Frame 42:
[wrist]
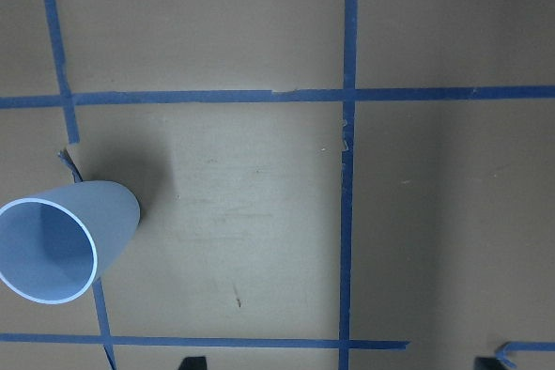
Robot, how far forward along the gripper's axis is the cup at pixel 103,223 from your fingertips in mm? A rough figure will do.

About 162 mm.

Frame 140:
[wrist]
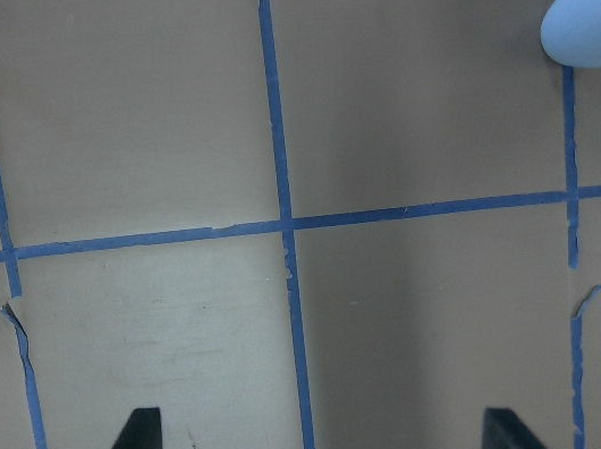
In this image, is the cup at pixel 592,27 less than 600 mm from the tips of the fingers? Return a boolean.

True

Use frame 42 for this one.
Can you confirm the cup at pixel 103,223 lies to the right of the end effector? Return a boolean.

False

